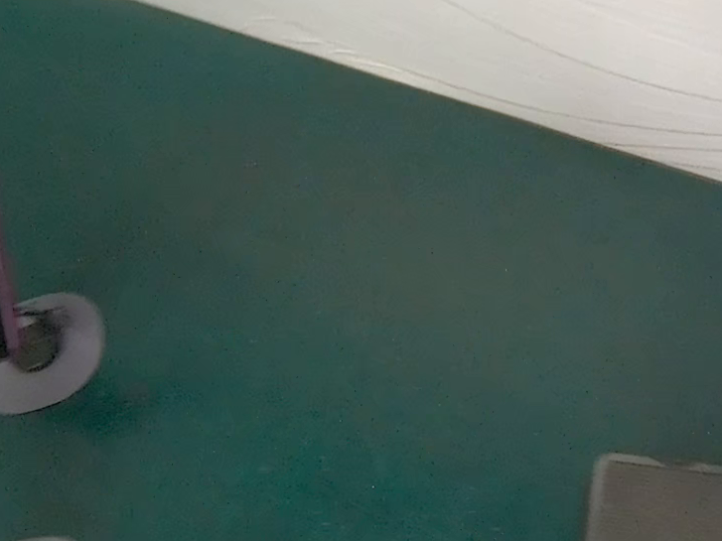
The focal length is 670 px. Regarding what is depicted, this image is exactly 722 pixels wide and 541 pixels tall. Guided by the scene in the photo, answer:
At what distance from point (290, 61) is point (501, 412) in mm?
355

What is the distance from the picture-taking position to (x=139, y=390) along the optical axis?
19.25 inches

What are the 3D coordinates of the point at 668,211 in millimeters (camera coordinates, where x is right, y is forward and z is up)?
(229, 470, 43)

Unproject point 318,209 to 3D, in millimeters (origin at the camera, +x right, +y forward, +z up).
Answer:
(-25, 539, 41)

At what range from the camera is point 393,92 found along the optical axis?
587mm

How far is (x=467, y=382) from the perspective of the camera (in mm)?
437

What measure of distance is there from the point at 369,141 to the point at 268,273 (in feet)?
0.430

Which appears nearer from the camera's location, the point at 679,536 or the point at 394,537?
the point at 679,536

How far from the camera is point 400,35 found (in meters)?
0.561

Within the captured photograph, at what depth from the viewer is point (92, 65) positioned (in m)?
0.670

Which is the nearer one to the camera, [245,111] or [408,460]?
[408,460]

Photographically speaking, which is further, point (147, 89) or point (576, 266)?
point (147, 89)

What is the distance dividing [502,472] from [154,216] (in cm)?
32.4

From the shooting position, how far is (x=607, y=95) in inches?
19.20

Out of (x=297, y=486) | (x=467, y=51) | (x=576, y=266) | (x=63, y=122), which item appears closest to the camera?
(x=297, y=486)

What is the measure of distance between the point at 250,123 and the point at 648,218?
0.326 m

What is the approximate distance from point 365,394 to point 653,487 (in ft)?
0.727

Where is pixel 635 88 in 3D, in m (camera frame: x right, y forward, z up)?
(0.198, 0.470, 0.124)

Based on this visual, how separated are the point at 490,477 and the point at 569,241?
0.577ft

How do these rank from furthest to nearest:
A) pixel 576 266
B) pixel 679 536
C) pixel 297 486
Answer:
pixel 576 266 → pixel 297 486 → pixel 679 536

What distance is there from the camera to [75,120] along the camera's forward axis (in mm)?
636

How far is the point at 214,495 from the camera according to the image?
43.8cm

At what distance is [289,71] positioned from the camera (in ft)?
2.039
